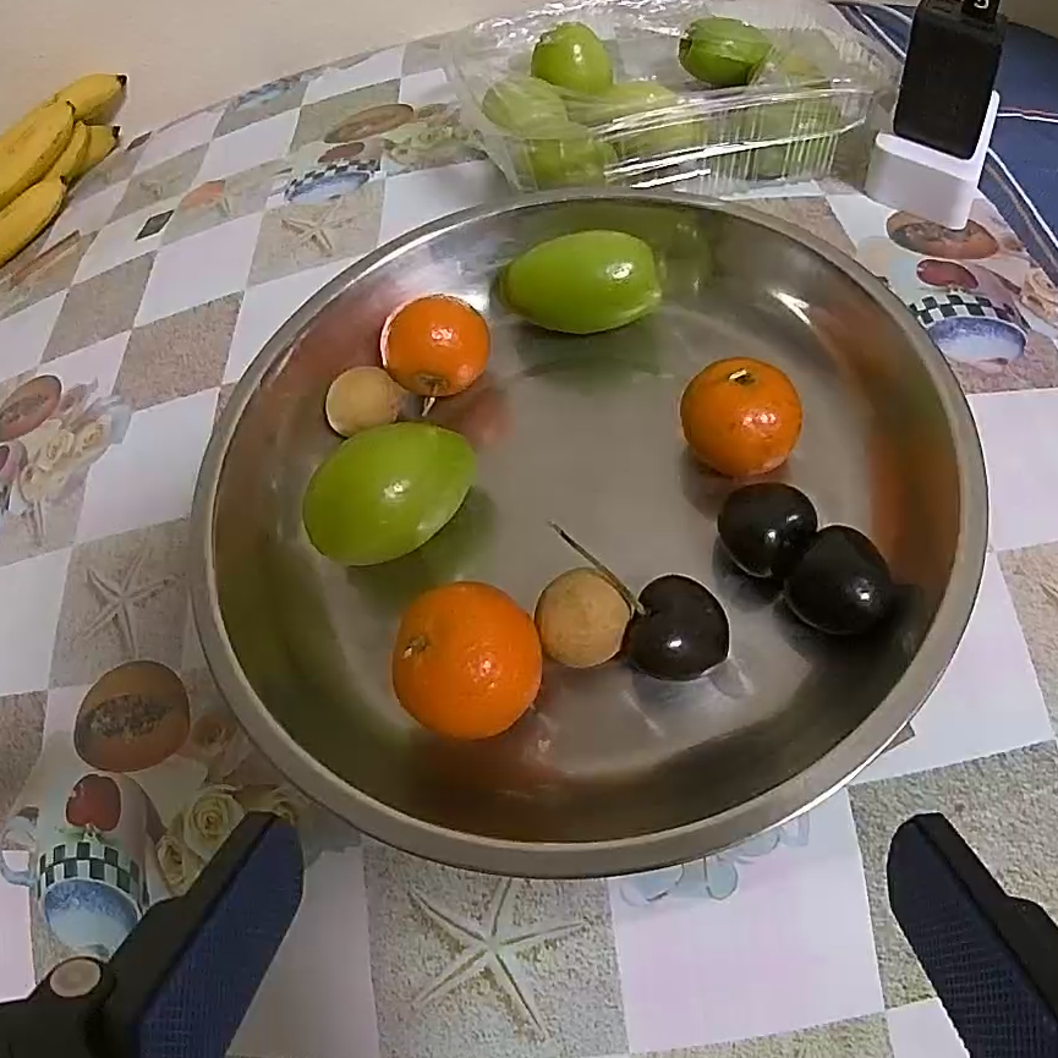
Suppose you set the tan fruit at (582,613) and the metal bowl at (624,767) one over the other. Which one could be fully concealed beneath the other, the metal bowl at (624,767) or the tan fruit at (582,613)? The tan fruit
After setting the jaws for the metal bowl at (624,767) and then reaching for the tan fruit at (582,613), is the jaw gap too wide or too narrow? Too wide
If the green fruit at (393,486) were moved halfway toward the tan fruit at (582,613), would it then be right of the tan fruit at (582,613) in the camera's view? No
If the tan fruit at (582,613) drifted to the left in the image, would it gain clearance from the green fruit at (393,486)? No
